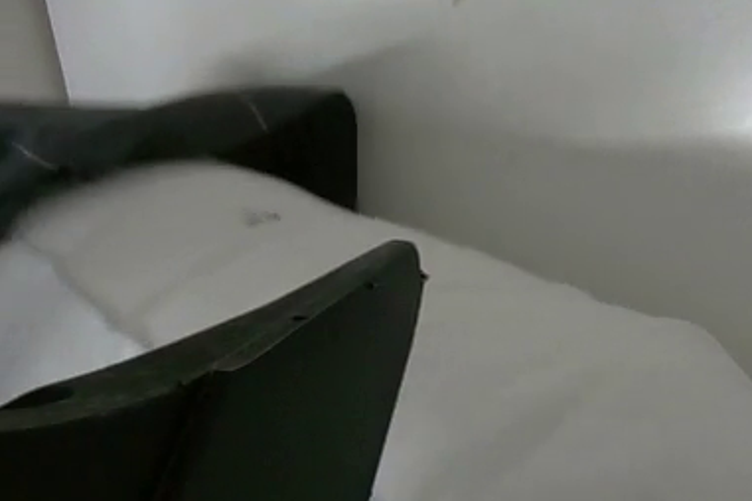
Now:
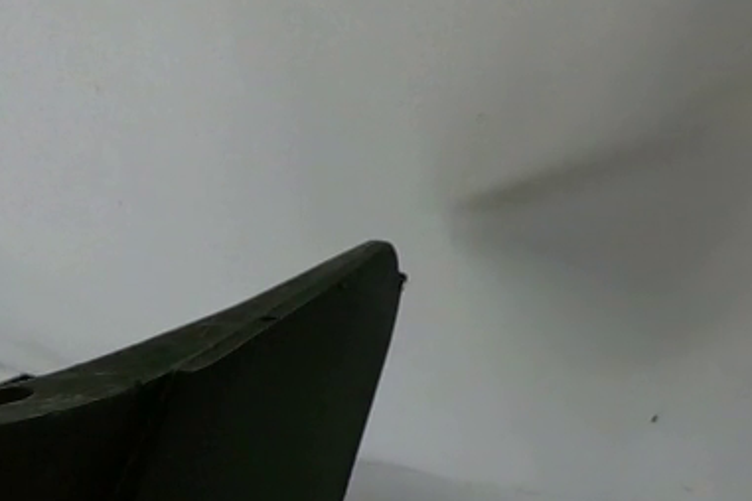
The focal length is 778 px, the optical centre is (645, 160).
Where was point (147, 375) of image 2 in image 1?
on the gripper
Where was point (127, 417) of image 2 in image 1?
on the gripper
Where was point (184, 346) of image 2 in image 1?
on the gripper
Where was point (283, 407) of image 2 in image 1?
on the gripper
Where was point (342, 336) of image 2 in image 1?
on the gripper
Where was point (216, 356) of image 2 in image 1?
on the gripper
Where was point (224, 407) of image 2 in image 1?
on the gripper
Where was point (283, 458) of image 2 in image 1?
on the gripper
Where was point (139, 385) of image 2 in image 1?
on the gripper
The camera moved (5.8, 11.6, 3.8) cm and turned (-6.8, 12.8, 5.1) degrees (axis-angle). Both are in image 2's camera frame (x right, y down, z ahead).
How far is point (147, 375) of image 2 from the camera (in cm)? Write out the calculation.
Same point in image 1: it moves with the camera, so can't triangulate
Depth ≈ 8.1 cm
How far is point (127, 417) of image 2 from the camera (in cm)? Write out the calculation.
Same point in image 1: it moves with the camera, so can't triangulate
Depth ≈ 7.3 cm
